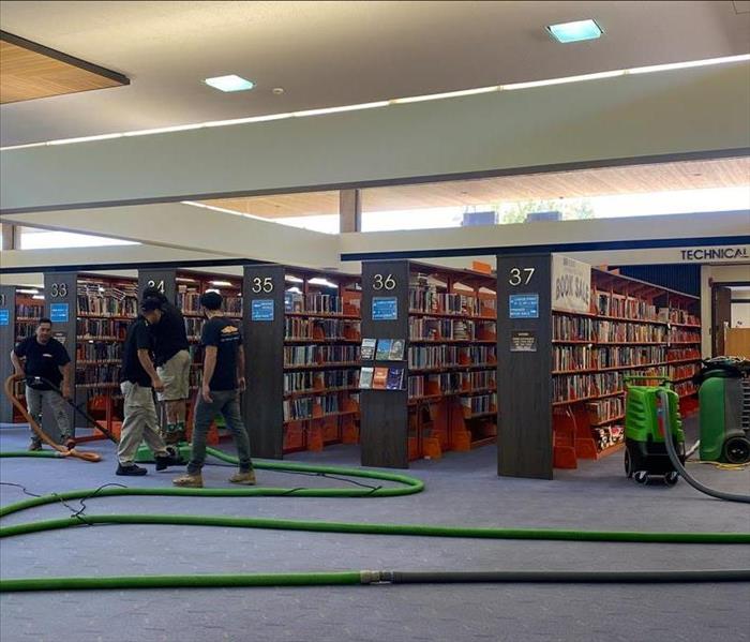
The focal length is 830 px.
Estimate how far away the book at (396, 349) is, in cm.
889.8
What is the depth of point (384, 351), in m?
8.969
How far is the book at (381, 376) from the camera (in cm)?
891.4
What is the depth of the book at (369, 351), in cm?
902.3
